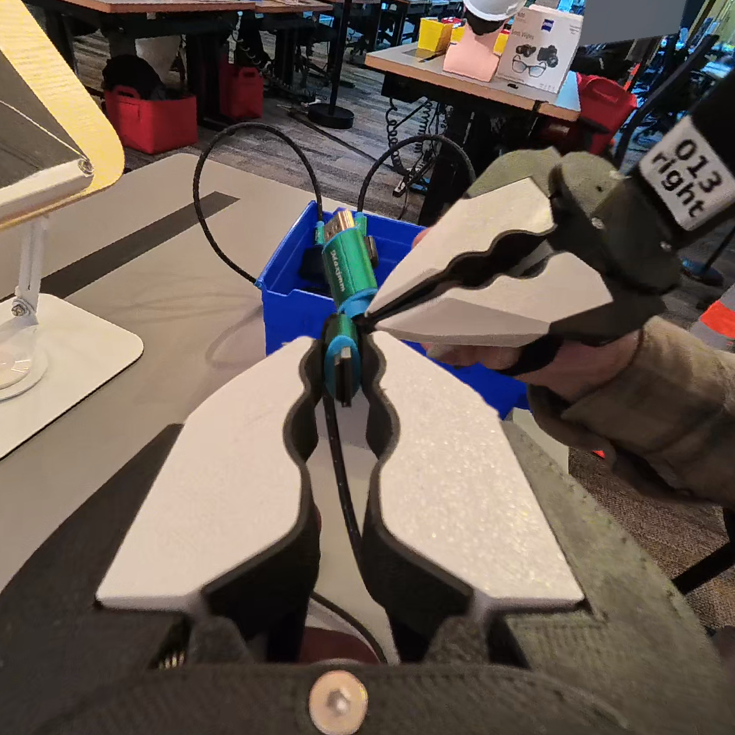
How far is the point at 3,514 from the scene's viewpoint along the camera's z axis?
0.322 metres

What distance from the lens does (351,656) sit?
0.300 m

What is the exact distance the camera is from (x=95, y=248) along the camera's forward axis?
1.956 feet

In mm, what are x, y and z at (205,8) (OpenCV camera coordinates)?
(-799, -1747, 2294)

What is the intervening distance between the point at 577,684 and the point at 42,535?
1.235ft

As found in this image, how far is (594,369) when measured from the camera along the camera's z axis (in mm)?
282

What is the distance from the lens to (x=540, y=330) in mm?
171

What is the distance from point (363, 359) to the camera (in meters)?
0.128

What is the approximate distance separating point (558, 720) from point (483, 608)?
0.60 inches

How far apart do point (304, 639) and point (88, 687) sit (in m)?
0.291

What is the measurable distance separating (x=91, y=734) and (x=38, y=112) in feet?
1.537

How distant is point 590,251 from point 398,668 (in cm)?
19.4

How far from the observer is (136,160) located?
2.520 metres

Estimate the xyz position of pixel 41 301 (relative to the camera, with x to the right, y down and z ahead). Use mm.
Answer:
(-357, -71, 494)

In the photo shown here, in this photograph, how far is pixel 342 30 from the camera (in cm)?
346.9

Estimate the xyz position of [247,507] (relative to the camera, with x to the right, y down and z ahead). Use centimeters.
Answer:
(-2.0, 2.3, 7.4)

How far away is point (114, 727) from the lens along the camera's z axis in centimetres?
4.5
